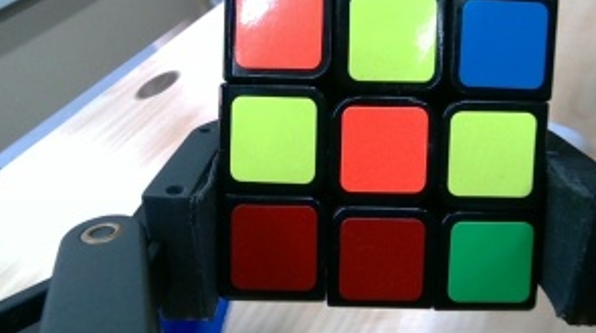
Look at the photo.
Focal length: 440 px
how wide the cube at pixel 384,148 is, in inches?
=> 0.6 inches.
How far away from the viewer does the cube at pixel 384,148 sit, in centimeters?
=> 7.9 centimeters.
